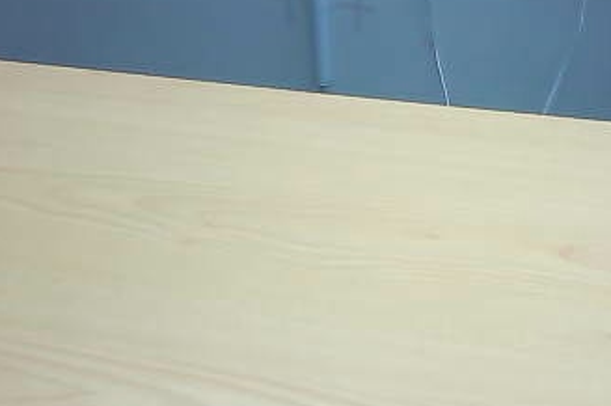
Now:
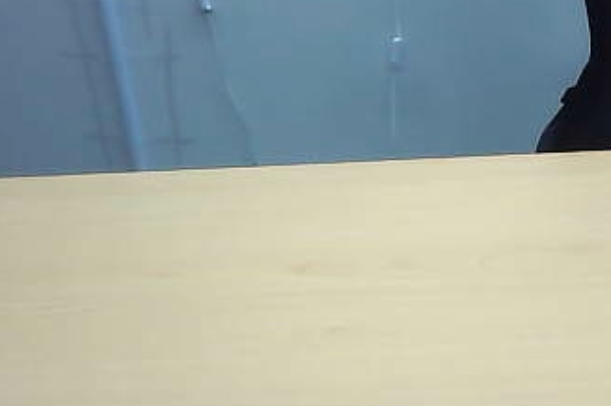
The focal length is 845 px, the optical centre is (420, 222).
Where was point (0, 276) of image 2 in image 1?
[275, 210]
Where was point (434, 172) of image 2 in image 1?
out of view
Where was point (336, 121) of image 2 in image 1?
[521, 9]
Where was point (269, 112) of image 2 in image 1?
out of view
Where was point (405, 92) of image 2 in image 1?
out of view
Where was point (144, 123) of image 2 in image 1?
out of view
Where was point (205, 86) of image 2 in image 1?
out of view
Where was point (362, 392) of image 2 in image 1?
out of view
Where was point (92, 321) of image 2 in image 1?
[369, 281]
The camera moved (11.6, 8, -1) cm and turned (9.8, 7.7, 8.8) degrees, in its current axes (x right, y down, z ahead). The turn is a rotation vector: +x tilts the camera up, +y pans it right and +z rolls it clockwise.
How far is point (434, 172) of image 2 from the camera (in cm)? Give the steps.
In image 1: out of view, so can't triangulate
Estimated depth ≈ 74.9 cm
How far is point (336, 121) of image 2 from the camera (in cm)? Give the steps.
In image 1: (521, 9)
Lens distortion: small
Corrected for the turn = (521, 9) rotated by (-9.8, -7.7, -8.8) degrees = (384, 154)
Parallax in x = 384 - 336 = 48 px
Pixels from centre = 384 - 420 = -36 px
Depth = (focal length * move right - pixels from centre * move ahead) / parallax = (845 * 11.6 - (-36) * (-1)) / 48 = (9802 - 36) / 48 = 9766 / 48 = 203.5 cm
